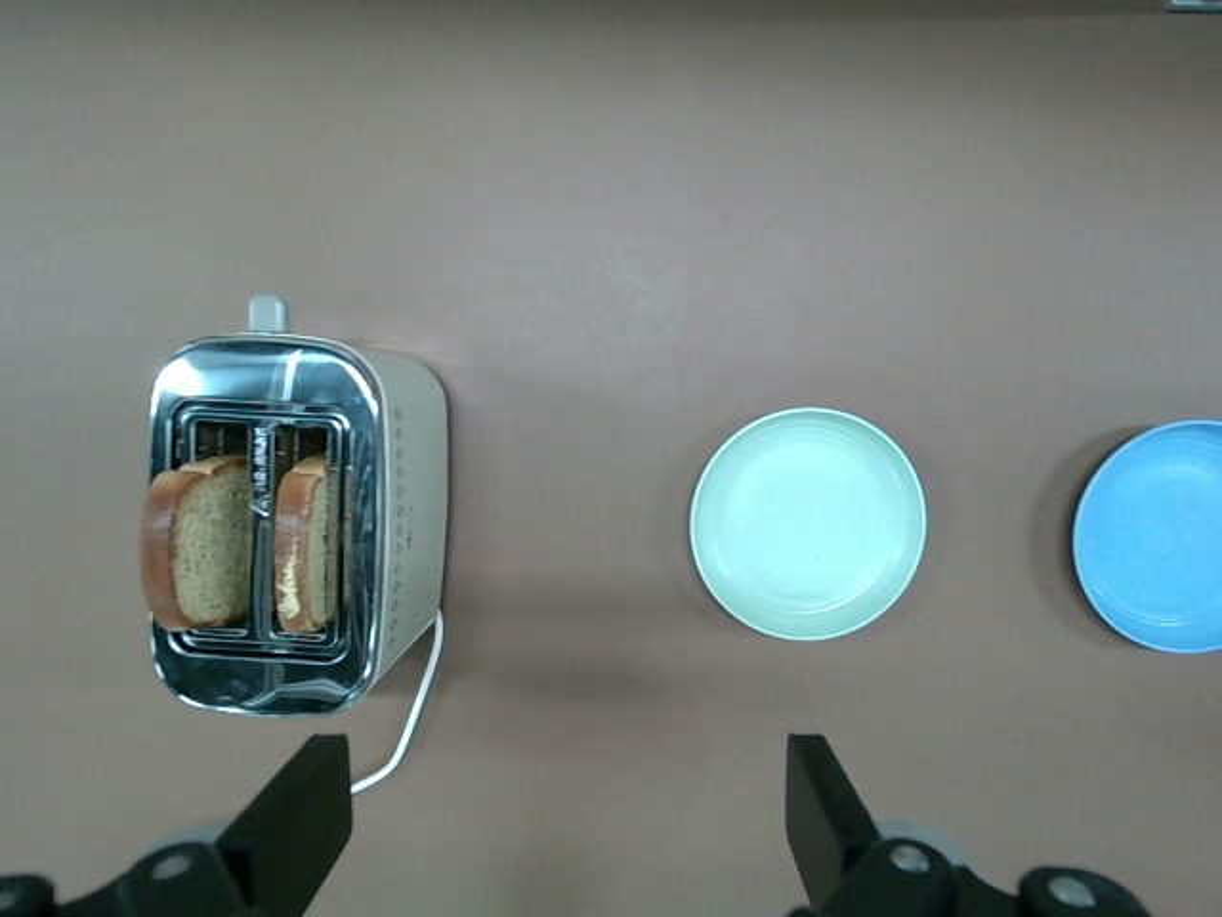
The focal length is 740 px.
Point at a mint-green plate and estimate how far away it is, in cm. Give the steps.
Position in the image: (808, 505)
Edges: (690, 524), (925, 524)
Apparent size = 925 - 690 = 235 px
Physical size ≈ 20.0 cm
Distance from the camera = focal length × physical size / apparent size = 740 × 20.0 / 235 = 63.0 cm
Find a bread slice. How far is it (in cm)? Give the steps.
Position in the image: (197, 505)
Edges: (196, 463), (196, 627)
Apparent size = 627 - 463 = 164 px
Physical size ≈ 10.1 cm
Distance from the camera = focal length × physical size / apparent size = 740 × 10.1 / 164 = 45.6 cm
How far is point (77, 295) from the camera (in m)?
0.644
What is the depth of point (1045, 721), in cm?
65.6
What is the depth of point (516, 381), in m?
0.641
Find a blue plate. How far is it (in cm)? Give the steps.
Position in the image: (1148, 526)
Edges: (1147, 432), (1147, 644)
Apparent size = 644 - 432 = 212 px
Physical size ≈ 18.3 cm
Distance from the camera = focal length × physical size / apparent size = 740 × 18.3 / 212 = 63.9 cm
